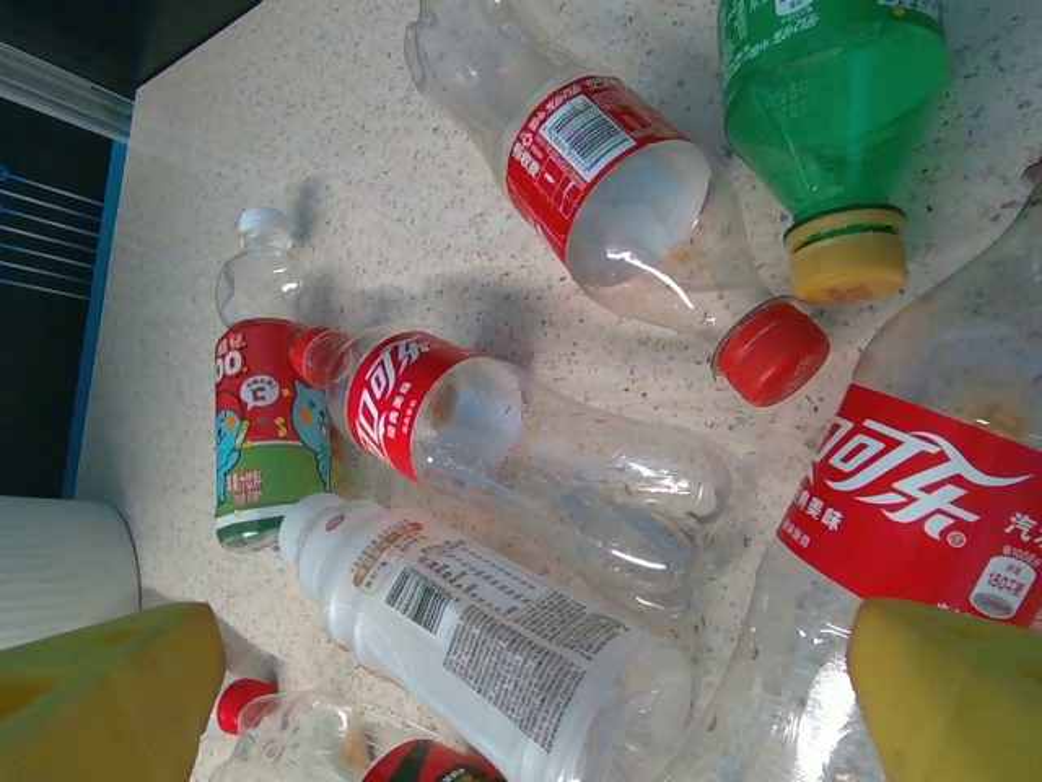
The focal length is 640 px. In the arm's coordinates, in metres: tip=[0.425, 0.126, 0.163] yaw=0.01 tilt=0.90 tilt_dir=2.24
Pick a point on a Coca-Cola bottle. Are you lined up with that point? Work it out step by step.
Coca-Cola bottle: pixel (630, 497)
Going straight down, the gripper lands at: (758, 586)
Offset right in the picture: about -0.036 m
Offset up in the picture: about 0.025 m
Picture right, in the arm's axes = (cos(yaw), sin(yaw)) = (cos(0.01), sin(0.01)) = (1.000, 0.010)
Picture up, in the arm's axes = (-sin(yaw), cos(yaw)) = (-0.010, 1.000)
Move = offset right * picture right + offset up * picture up = -0.036 * (1.000, 0.010) + 0.025 * (-0.010, 1.000) = (-0.036, 0.025) m
Target = tip + move = (0.425, 0.126) + (-0.036, 0.025) = (0.389, 0.151) m
Distance to move = sqrt((-0.036)^2 + 0.025^2) = 0.044 m
Lined up (within 0.02 m)? 0.044 >= 0.02, so no
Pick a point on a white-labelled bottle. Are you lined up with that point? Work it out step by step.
White-labelled bottle: pixel (562, 693)
Going straight down, the gripper lands at: (758, 586)
Offset right in the picture: about -0.056 m
Offset up in the picture: about -0.031 m
Picture right, in the arm's axes = (cos(yaw), sin(yaw)) = (cos(0.01), sin(0.01)) = (1.000, 0.010)
Picture up, in the arm's axes = (-sin(yaw), cos(yaw)) = (-0.010, 1.000)
Move = offset right * picture right + offset up * picture up = -0.056 * (1.000, 0.010) + (-0.031) * (-0.010, 1.000) = (-0.056, -0.032) m
Target = tip + move = (0.425, 0.126) + (-0.056, -0.032) = (0.369, 0.094) m
Distance to move = sqrt((-0.056)^2 + (-0.032)^2) = 0.064 m
Lined up (within 0.02 m)? 0.064 >= 0.02, so no
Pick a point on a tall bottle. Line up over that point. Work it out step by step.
Tall bottle: pixel (630, 204)
Going straight down, the gripper lands at: (758, 586)
Offset right in the picture: about -0.027 m
Offset up in the picture: about 0.117 m
Picture right, in the arm's axes = (cos(yaw), sin(yaw)) = (cos(0.01), sin(0.01)) = (1.000, 0.010)
Picture up, in the arm's axes = (-sin(yaw), cos(yaw)) = (-0.010, 1.000)
Move = offset right * picture right + offset up * picture up = -0.027 * (1.000, 0.010) + 0.117 * (-0.010, 1.000) = (-0.028, 0.117) m
Target = tip + move = (0.425, 0.126) + (-0.028, 0.117) = (0.397, 0.243) m
Distance to move = sqrt((-0.028)^2 + 0.117^2) = 0.120 m
Lined up before moving (within 0.02 m)? 0.120 >= 0.02, so no
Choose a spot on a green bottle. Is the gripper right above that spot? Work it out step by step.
Green bottle: pixel (834, 82)
Going straight down, the gripper lands at: (758, 586)
Offset right in the picture: about 0.034 m
Offset up in the picture: about 0.133 m
Picture right, in the arm's axes = (cos(yaw), sin(yaw)) = (cos(0.01), sin(0.01)) = (1.000, 0.010)
Picture up, in the arm's axes = (-sin(yaw), cos(yaw)) = (-0.010, 1.000)
Move = offset right * picture right + offset up * picture up = 0.034 * (1.000, 0.010) + 0.133 * (-0.010, 1.000) = (0.033, 0.133) m
Target = tip + move = (0.425, 0.126) + (0.033, 0.133) = (0.458, 0.259) m
Distance to move = sqrt(0.033^2 + 0.133^2) = 0.137 m
Lined up (within 0.02 m)? 0.137 >= 0.02, so no
